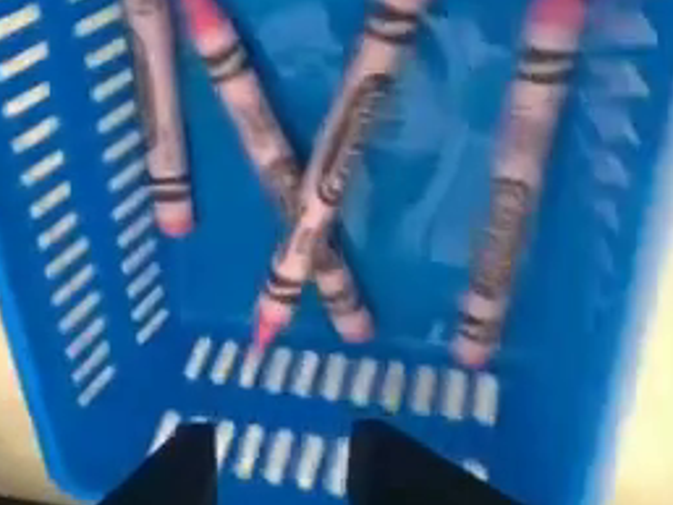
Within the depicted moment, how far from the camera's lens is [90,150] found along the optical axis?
0.18 metres

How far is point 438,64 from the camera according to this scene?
174 mm

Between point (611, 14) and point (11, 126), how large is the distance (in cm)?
10.4

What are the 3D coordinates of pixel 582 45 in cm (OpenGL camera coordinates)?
(4.2, 3.6, -15.9)

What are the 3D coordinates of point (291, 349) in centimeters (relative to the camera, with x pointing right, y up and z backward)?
(-1.2, -2.5, -21.5)

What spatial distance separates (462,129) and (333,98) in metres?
0.03

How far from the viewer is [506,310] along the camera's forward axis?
193mm

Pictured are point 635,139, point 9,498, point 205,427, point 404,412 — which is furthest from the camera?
point 9,498

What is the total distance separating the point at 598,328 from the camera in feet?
0.46

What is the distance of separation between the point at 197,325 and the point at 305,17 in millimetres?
85

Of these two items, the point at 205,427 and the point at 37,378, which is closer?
the point at 205,427

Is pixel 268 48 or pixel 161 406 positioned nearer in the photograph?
pixel 268 48

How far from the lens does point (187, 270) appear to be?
8.40 inches

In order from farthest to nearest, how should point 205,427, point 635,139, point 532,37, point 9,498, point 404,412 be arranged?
point 9,498 > point 404,412 > point 532,37 > point 635,139 > point 205,427

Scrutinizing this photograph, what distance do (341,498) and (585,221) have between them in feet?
0.26

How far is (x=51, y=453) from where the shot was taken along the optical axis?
18.2 centimetres

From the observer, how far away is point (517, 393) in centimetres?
19.3

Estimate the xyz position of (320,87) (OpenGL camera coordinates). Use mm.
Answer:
(-4, 34, -182)

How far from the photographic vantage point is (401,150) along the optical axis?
0.608 feet

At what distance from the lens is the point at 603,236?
5.52 inches

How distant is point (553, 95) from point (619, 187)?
0.04 metres

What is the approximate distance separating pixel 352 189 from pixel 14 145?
2.93 inches

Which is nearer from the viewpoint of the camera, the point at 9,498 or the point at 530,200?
the point at 530,200
